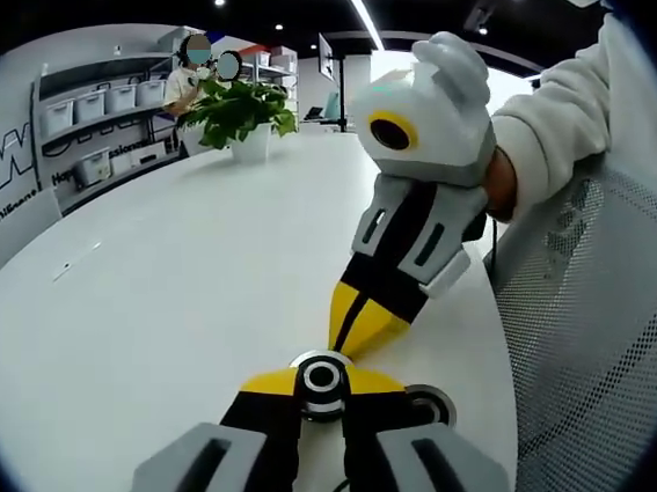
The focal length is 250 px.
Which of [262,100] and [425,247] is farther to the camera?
[262,100]

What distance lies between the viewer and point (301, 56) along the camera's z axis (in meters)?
4.58

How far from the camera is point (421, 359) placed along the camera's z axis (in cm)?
14.6

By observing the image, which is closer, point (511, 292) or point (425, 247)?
point (425, 247)

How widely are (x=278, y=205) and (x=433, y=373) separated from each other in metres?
0.33

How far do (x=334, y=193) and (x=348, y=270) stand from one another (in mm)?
294

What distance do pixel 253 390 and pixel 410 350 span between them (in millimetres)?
115

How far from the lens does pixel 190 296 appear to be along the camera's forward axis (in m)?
0.20

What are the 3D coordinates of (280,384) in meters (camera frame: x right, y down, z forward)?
(-0.020, 0.057, 0.089)

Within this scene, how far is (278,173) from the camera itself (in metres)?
0.58

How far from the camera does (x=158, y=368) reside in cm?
13.1

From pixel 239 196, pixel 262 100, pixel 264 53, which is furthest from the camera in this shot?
pixel 264 53

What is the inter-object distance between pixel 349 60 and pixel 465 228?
5885 millimetres

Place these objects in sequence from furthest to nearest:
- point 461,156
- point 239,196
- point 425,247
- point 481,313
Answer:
point 239,196 → point 481,313 → point 425,247 → point 461,156

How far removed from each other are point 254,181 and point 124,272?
36.0 cm

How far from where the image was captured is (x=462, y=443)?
0.04 m

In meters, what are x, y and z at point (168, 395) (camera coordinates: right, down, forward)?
(-0.108, 0.098, 0.115)

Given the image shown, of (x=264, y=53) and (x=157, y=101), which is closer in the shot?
(x=157, y=101)

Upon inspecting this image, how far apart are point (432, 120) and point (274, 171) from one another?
552 mm

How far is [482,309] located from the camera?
7.12 inches

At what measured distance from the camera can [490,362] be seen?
134mm

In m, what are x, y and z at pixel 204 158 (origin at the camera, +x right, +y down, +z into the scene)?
(-0.561, -0.405, 0.963)

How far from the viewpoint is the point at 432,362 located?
5.61 inches
